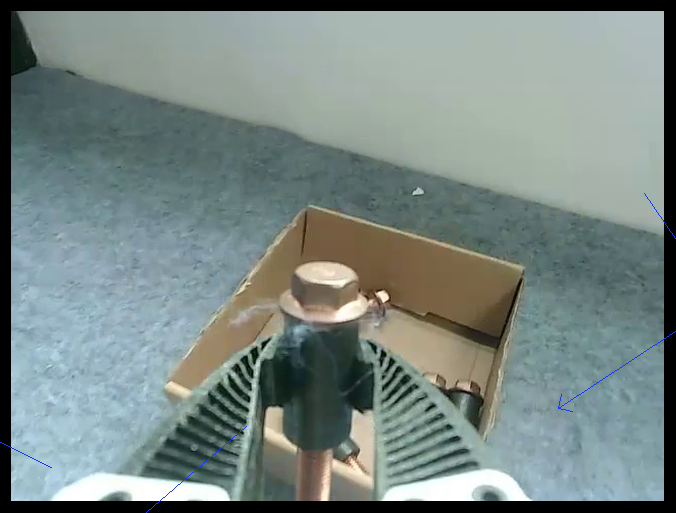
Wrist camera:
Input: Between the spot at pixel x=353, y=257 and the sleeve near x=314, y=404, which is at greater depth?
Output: the spot at pixel x=353, y=257
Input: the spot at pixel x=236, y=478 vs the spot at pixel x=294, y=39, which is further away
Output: the spot at pixel x=294, y=39
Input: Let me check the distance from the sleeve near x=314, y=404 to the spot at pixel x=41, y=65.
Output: 70.4 centimeters
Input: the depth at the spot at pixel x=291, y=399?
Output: 12.0 centimeters
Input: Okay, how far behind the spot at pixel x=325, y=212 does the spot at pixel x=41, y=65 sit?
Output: 29.9 centimeters
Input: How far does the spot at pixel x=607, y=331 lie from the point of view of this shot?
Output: 31.0 centimeters
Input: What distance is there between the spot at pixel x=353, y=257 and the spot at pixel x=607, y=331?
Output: 17.8 centimeters
